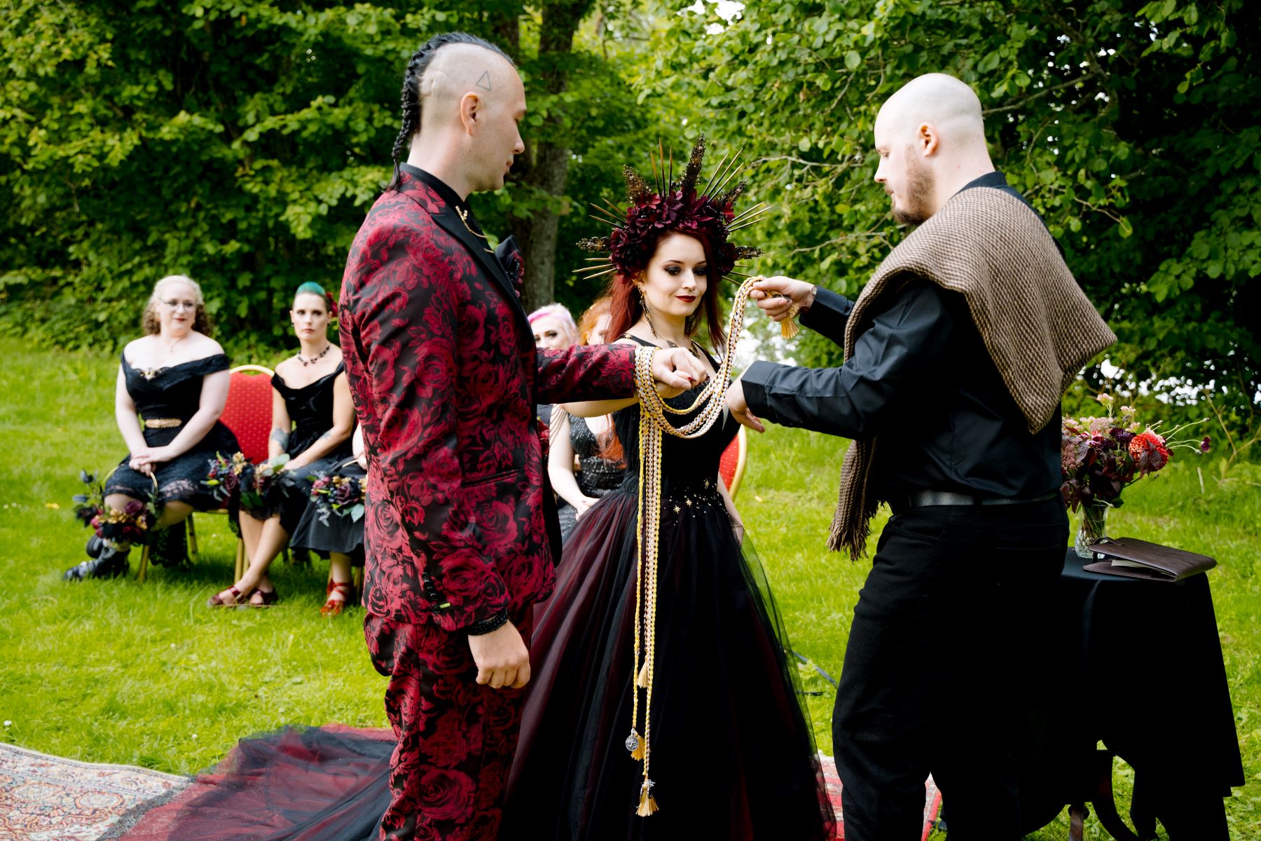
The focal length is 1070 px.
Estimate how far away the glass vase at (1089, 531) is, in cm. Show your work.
Endpoints: (1095, 503), (1087, 559)
Physical span ≈ 17.1 cm
Span in the image = √((1095 − 1087)² + (559 − 503)²) = 57 px
Depth = focal length × physical span / span in the image = 1070 × 17.1 / 57 = 321.0 cm
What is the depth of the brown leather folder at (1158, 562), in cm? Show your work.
Endpoints: (1090, 547), (1215, 565)
Physical span ≈ 36.1 cm
Span in the image = √((1215 − 1090)² + (565 − 547)²) = 126 px
Depth = focal length × physical span / span in the image = 1070 × 36.1 / 126 = 306.6 cm
